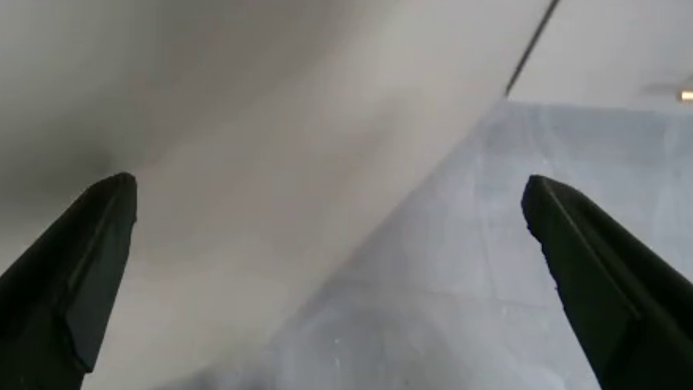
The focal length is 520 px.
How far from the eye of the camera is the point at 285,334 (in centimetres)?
66.4

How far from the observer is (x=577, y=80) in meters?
0.50

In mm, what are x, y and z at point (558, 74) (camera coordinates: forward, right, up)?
(490, 191, 110)

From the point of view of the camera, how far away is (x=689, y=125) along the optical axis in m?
0.65

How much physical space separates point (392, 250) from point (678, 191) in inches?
13.34

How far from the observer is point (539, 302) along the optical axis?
2.084 ft

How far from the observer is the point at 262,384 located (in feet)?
2.14

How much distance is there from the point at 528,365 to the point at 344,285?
0.24 meters

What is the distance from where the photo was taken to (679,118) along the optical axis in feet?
2.15

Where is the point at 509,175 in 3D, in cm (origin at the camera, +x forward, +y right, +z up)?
(66.6, 20.1, 2.4)

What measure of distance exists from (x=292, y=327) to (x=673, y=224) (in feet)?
1.55

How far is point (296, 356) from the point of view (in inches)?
25.76

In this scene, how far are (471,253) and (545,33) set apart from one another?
30.9 centimetres

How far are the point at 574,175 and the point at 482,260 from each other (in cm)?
15.2

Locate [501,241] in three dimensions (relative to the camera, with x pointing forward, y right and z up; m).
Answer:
(0.652, 0.188, -0.058)

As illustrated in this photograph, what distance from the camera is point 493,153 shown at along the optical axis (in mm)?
673

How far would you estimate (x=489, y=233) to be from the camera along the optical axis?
2.150 feet

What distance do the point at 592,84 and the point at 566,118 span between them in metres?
0.18
